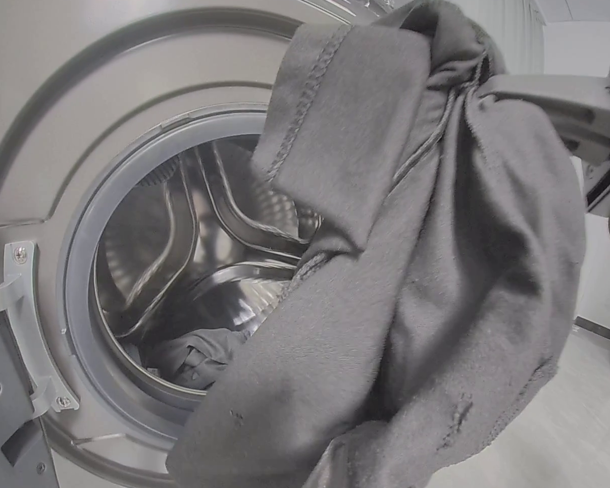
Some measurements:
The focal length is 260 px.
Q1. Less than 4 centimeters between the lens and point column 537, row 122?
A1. Nope

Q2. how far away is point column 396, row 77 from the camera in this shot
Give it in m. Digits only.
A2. 0.090

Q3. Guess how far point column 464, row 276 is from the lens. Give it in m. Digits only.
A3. 0.083

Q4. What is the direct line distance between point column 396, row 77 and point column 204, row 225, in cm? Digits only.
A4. 41.6

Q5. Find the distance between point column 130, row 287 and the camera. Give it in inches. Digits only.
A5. 16.6

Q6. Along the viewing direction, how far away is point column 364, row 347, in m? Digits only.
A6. 0.085

